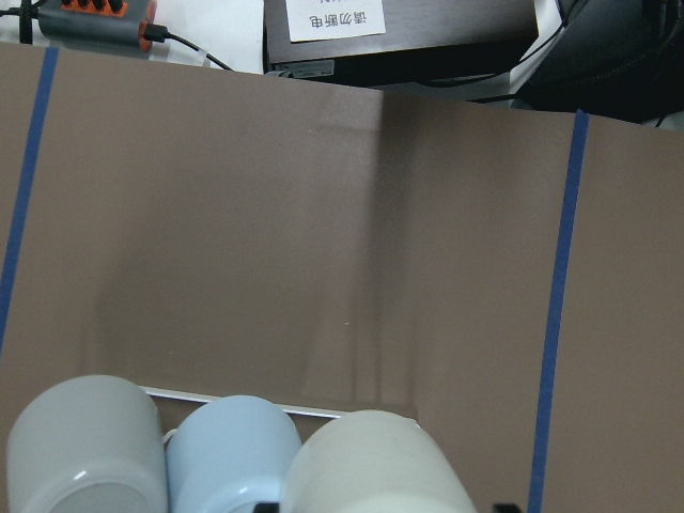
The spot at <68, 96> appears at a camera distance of 369 mm.
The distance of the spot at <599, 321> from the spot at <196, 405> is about 300 mm.
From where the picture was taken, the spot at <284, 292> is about 362 mm away.
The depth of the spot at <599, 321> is 365 mm.
